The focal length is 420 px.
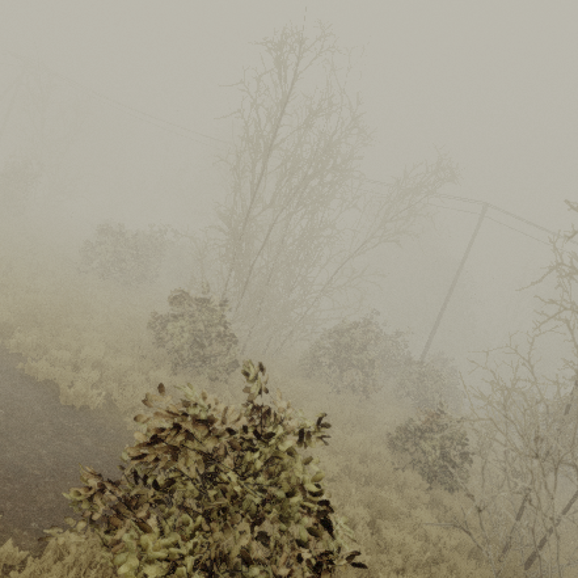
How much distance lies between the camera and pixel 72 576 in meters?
4.39

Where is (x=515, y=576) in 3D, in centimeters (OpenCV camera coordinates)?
(405, 511, 725)

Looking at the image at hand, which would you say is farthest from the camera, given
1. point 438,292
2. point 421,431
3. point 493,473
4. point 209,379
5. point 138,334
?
point 438,292

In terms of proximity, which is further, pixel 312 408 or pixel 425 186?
pixel 425 186

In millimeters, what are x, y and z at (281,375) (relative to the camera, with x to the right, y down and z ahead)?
(-224, 3128, 15208)

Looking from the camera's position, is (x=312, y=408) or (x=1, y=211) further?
(x=1, y=211)

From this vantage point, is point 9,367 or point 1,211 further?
point 1,211

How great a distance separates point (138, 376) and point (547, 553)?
387 inches

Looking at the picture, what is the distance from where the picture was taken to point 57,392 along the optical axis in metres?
8.65

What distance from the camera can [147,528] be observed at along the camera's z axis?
10.3 ft

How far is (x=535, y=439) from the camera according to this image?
548 cm

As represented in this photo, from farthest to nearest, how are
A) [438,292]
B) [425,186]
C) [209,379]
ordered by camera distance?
1. [438,292]
2. [425,186]
3. [209,379]

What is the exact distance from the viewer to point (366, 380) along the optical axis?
17.0m

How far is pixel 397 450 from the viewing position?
11.9 meters

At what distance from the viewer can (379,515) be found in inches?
320

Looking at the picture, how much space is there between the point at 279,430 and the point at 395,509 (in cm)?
564

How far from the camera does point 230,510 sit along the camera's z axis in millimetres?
3552

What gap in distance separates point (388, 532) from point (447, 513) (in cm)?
310

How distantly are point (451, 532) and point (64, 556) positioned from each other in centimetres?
723

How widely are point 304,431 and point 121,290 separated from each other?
15964 millimetres

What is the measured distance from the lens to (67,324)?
1212 cm
